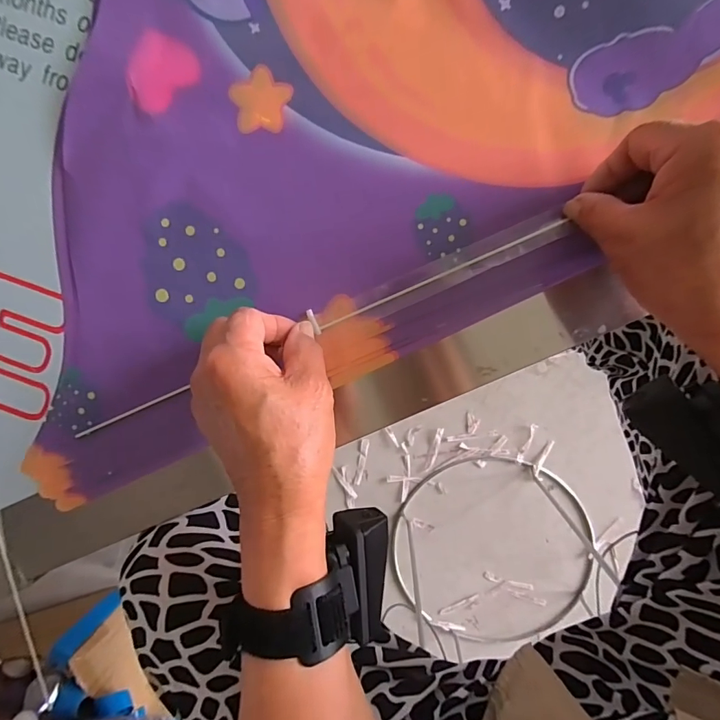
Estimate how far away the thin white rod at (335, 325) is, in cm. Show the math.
Opposite edges: (78, 436), (568, 232)
Actual span ≈ 34.5 cm
Span in the image = √((568 − 78)² + (436 − 232)²) = 531 px
Focal length ≈ 420 px
Depth = focal length × actual span / span in the image = 420 × 34.5 / 531 = 27.3 cm
